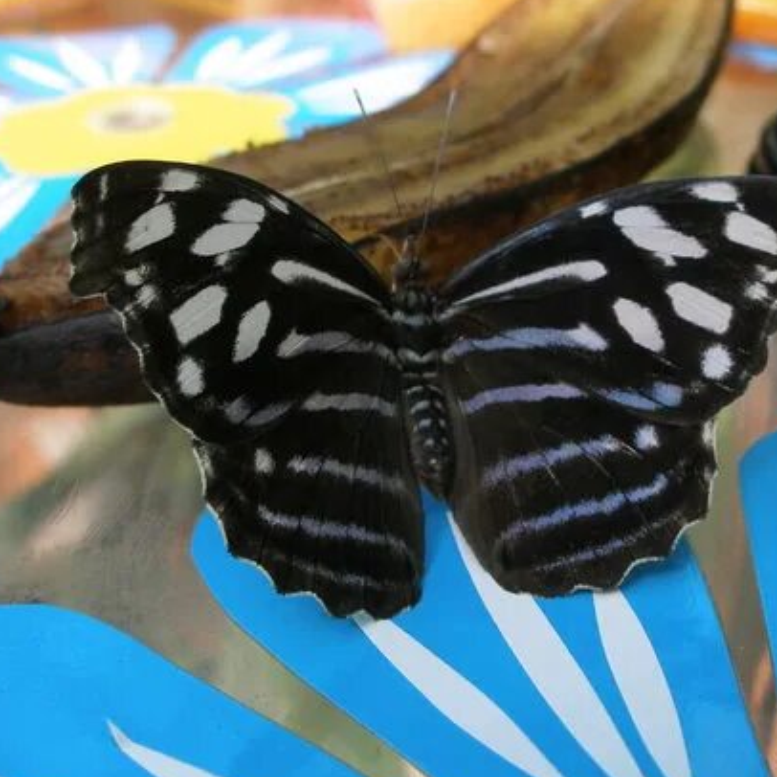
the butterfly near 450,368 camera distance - 17.8 centimetres
